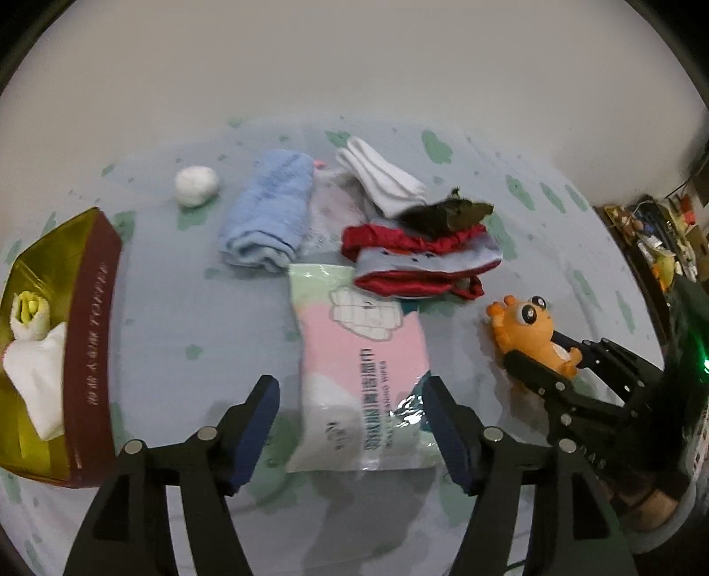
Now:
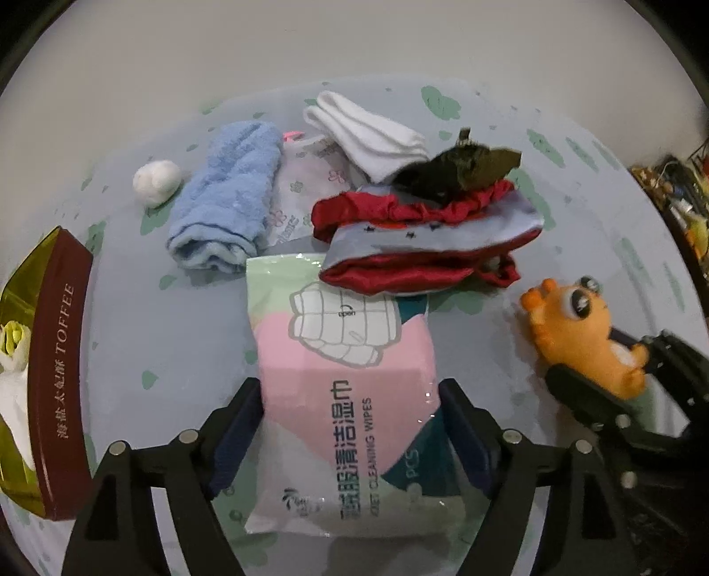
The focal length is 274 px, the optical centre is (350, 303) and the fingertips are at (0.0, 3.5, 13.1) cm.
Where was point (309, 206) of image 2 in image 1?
[336, 229]
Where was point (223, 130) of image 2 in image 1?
[268, 153]
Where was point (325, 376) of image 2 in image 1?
[355, 345]
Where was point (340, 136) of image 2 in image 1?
[364, 177]
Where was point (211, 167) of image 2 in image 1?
[260, 185]
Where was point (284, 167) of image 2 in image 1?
[314, 193]
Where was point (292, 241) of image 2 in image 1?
[321, 254]
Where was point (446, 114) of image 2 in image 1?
[440, 158]
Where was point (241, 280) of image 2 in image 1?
[282, 278]
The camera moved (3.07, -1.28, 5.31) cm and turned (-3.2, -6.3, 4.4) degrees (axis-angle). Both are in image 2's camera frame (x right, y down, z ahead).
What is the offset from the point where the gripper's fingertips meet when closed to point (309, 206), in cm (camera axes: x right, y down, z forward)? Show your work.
Same point in image 1: (336, 229)
Lens distortion: small
Corrected for the turn = (336, 229) rotated by (3.2, 6.3, -4.4) degrees = (360, 213)
Parallax in x = 360 - 309 = 51 px
Pixels from centre = 360 - 350 = 10 px
Depth = (focal length × move right - pixels from centre × move ahead) / parallax = (274 × 3.07 - 10 × 5.31) / 51 = (841.18 - 53.1) / 51 = 788.08 / 51 = 15.5 cm
Right of the camera ≈ -2.5 cm
Down from the camera ≈ -5.8 cm
From the fingertips = (right, down, depth) - fingertips = (-2.5, -5.8, 15.5) - (0.0, 3.5, 13.1) = (-2.5, -9.3, 2.4) cm
Would the fingertips close on that exact spot? no
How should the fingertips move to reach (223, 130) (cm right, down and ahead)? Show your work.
Same point in image 1: (268, 153)
Lens distortion: too large to triangulate
Depth ≈ 14.5 cm
Right of the camera ≈ -8.7 cm
Down from the camera ≈ -11.9 cm
From the fingertips = (right, down, depth) - fingertips = (-8.7, -11.9, 14.5) - (0.0, 3.5, 13.1) = (-8.7, -15.4, 1.4) cm
Would the fingertips close on that exact spot? no
